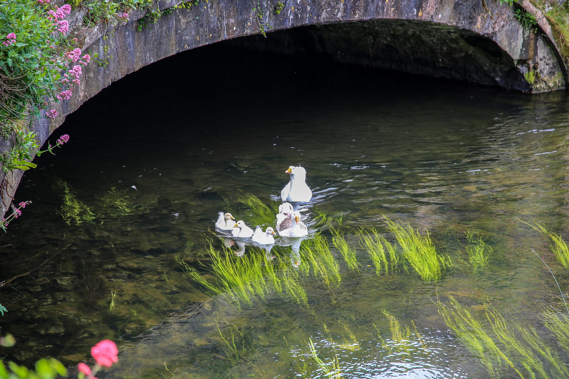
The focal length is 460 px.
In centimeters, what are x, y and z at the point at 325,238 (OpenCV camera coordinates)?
(55, 66, 611)

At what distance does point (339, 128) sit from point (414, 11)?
3.06 metres

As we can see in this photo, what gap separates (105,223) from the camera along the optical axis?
6.54 m

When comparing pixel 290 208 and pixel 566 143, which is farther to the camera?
pixel 566 143

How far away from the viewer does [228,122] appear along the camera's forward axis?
37.6ft

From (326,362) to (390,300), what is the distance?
1.12 meters

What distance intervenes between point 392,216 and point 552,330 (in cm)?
271

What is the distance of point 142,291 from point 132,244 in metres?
1.15

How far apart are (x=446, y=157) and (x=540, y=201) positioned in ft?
7.84

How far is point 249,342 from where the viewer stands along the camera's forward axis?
4164mm

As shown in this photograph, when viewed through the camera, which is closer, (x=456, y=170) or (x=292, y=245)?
(x=292, y=245)

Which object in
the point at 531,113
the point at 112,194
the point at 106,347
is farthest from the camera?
the point at 531,113

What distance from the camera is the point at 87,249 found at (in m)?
5.80

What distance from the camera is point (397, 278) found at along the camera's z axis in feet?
16.6

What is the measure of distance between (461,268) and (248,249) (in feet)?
8.66

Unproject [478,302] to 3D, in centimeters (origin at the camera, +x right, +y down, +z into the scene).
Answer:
(192, 112, 450)

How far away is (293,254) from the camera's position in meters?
5.83

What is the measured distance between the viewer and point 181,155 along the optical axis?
9.30 meters

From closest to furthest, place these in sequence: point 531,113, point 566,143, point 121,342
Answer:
1. point 121,342
2. point 566,143
3. point 531,113

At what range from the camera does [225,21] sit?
7.91 metres

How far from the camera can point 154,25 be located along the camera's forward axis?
23.4 ft

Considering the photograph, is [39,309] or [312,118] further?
[312,118]

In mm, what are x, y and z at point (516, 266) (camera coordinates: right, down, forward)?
(2571, 858, 5051)
